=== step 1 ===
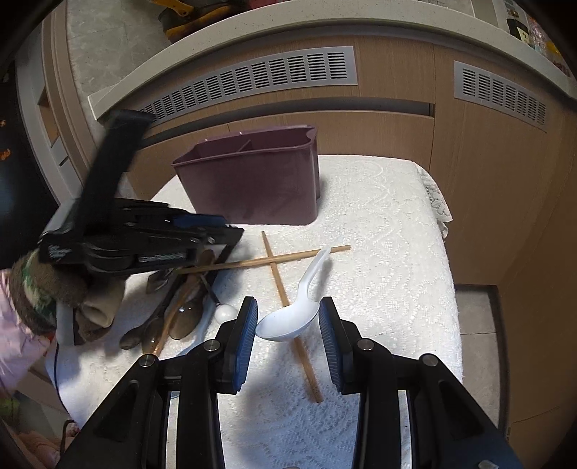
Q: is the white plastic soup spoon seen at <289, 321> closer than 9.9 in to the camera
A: Yes.
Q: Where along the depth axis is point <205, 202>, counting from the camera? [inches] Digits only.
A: 11.4
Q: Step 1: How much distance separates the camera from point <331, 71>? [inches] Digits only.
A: 12.2
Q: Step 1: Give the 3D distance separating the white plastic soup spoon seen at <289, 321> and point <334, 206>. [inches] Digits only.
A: 8.0
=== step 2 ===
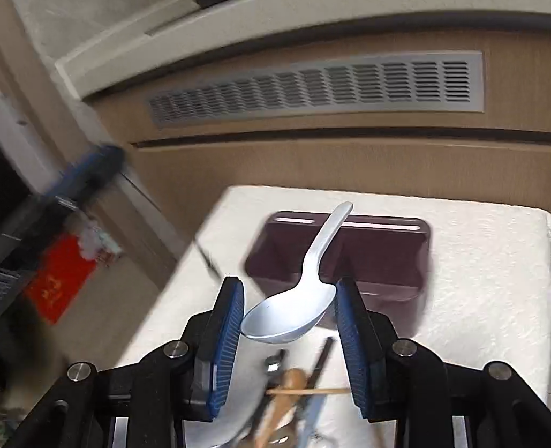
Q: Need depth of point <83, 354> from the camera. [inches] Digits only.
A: 47.1
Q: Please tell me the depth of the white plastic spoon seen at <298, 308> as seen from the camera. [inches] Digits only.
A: 5.6
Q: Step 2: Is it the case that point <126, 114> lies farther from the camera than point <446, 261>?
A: Yes.
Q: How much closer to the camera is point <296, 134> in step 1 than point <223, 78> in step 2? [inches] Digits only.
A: 8.2
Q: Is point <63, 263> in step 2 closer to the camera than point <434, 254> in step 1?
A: No.
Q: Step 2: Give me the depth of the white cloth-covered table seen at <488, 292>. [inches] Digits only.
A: 13.0
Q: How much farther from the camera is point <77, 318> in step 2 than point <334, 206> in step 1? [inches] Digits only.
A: 42.0
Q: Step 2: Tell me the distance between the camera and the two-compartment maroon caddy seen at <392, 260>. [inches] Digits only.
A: 13.8
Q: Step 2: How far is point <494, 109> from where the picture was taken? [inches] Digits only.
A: 12.6
